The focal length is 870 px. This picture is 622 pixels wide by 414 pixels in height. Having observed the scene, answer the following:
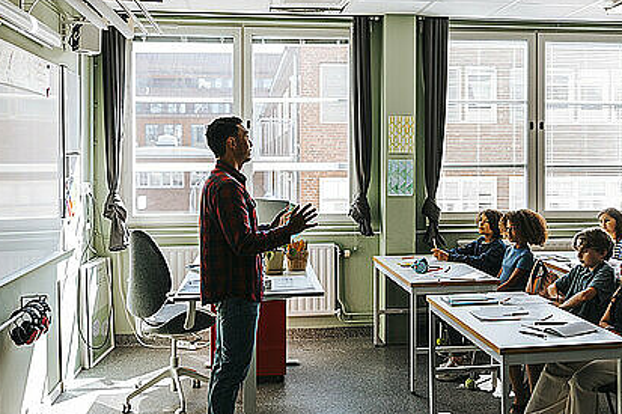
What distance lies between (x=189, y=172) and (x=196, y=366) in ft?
5.85

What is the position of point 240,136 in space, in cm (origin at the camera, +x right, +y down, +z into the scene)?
(-35, -35, 430)

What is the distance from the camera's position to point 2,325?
4.27 m

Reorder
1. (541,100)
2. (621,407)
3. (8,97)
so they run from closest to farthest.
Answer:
(621,407), (8,97), (541,100)

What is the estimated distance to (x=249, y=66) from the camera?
24.8ft

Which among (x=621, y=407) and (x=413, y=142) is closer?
(x=621, y=407)

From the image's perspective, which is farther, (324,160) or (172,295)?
(324,160)

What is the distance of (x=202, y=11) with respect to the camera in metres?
7.30

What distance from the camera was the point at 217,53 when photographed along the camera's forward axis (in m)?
7.57

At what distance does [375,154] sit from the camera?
25.1 ft

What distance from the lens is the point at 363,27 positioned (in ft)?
24.4

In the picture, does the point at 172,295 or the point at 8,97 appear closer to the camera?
the point at 8,97

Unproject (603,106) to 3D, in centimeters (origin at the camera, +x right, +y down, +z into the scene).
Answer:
(270, -93, 789)

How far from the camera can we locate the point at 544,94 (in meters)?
7.77

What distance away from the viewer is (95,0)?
4406 mm

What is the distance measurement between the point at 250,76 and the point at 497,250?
269 cm

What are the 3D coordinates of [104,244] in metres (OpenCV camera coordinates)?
(-1.73, 0.31, 7.44)

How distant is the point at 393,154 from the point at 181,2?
2144mm

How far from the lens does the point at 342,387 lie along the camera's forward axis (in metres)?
6.01

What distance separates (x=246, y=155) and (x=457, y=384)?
8.35 feet

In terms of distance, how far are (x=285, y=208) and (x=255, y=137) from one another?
1.37 m

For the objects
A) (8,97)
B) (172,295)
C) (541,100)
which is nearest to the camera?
(8,97)

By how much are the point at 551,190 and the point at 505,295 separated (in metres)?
3.16
